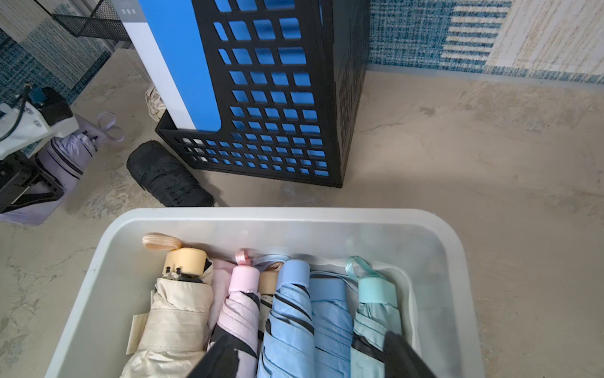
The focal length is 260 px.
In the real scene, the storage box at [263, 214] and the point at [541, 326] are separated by 30.2 cm, point to point.
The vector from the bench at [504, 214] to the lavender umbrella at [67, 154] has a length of 57.8 cm.
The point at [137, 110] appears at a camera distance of 55.0 cm.
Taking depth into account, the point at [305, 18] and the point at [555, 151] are 36.6 cm apart.
